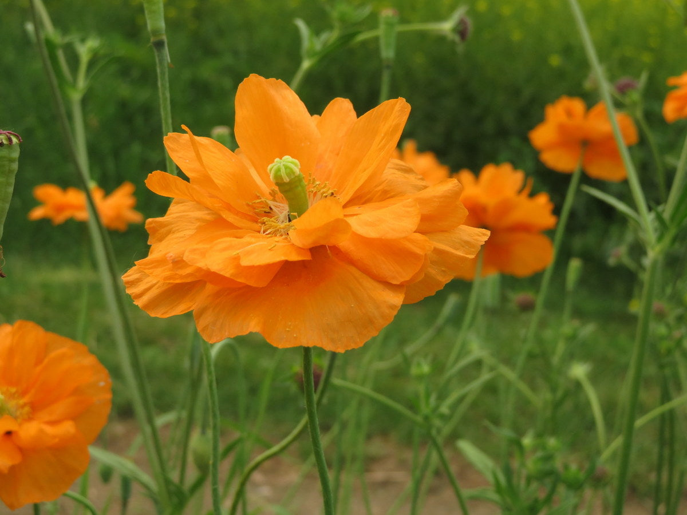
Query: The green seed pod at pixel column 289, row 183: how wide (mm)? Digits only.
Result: 5
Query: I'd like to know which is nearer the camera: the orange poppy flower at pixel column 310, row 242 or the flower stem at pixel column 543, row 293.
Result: orange poppy flower
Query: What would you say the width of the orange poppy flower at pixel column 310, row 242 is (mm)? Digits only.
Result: 56
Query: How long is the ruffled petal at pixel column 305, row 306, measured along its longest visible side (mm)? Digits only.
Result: 36
